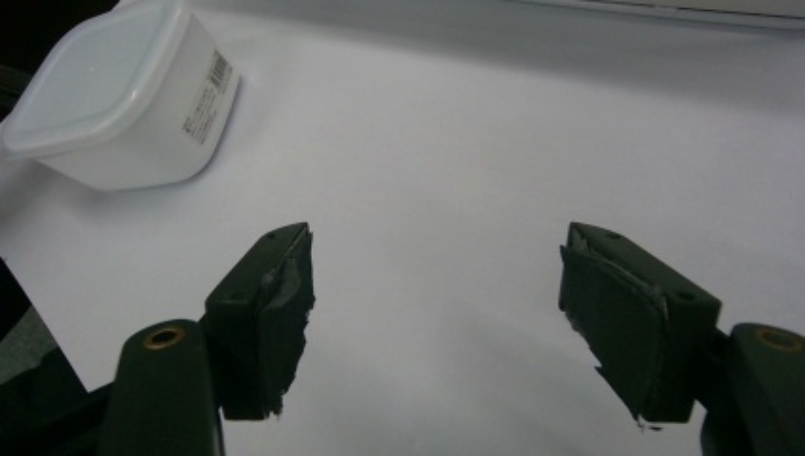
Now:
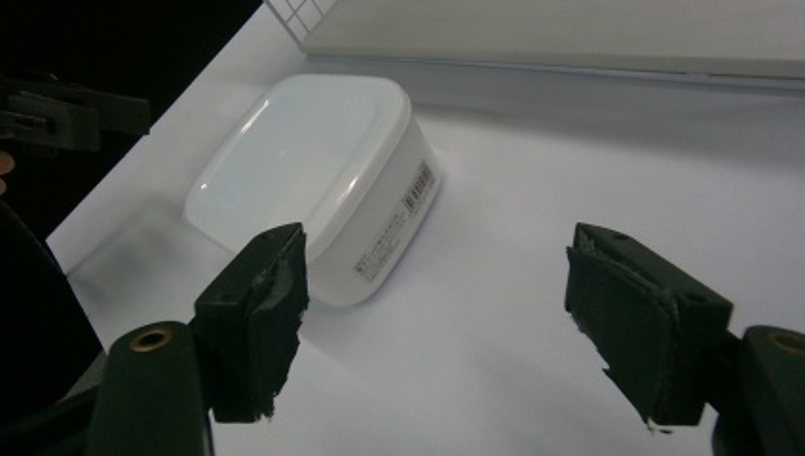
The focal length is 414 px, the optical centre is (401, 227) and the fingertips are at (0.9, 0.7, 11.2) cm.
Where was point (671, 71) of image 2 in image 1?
[636, 3]
